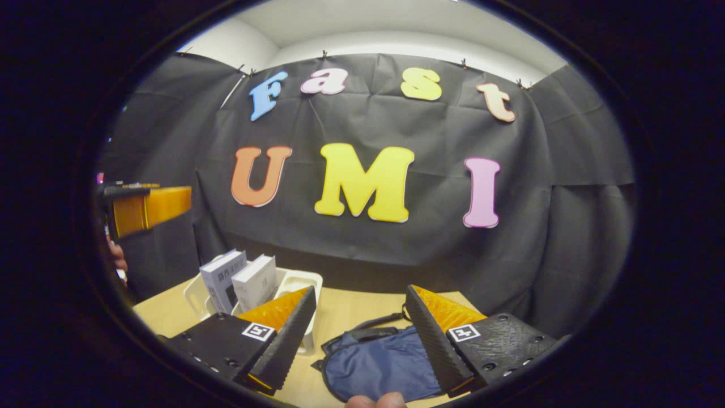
Quick check: how far is pixel (226, 190) from pixel (380, 93)?
[A] 171 centimeters [B] 46 centimeters [C] 89 centimeters
[C]
Is it more than 200 centimeters from the camera to pixel (414, 248)?
[A] Yes [B] No
[B]
What depth does the camera see pixel (226, 190) at?
[A] 52 centimeters [B] 73 centimeters [C] 26 centimeters [D] 37 centimeters
[B]
Camera distance of pixel (295, 153)?
[A] 70 centimeters [B] 47 centimeters [C] 154 centimeters [D] 104 centimeters
[A]
